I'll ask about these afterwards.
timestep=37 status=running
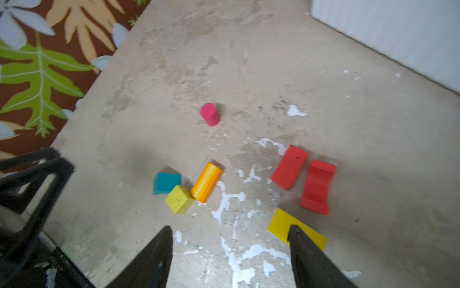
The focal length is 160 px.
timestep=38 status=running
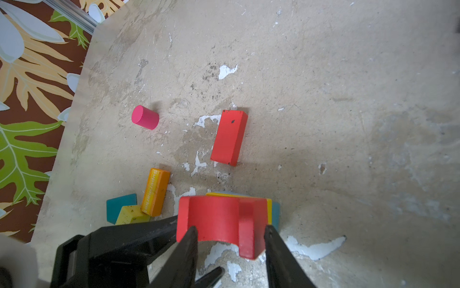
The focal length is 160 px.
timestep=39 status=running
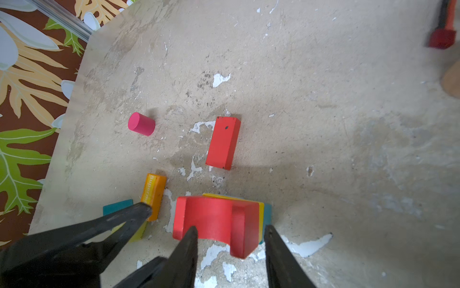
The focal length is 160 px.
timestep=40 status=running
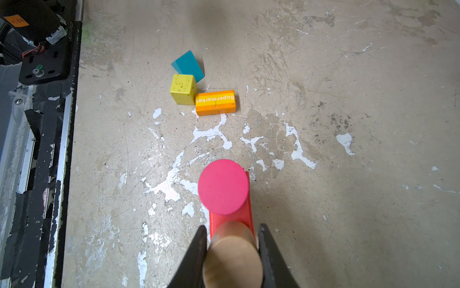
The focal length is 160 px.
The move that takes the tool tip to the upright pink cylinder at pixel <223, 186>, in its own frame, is 0.3cm to the left, 2.5cm up and 1.1cm forward.
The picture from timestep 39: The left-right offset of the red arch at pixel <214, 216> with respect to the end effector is 1.1cm to the left.
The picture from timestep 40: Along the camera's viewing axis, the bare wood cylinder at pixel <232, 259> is 7.3cm out.
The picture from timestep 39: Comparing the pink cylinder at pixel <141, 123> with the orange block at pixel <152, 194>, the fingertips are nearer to the orange block.
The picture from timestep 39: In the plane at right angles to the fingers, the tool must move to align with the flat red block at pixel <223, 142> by 0.6cm to the left and 0.1cm up.
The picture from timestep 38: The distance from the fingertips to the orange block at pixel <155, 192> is 16.4cm.
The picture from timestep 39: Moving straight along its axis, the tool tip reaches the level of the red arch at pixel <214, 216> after 2.6cm.
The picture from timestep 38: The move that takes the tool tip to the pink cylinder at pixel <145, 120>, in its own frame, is 13.2cm to the left, 0.1cm up and 18.6cm forward.
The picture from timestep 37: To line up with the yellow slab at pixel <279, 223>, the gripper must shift right.
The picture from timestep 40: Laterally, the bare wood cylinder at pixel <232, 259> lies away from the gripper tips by 0.2cm to the right.
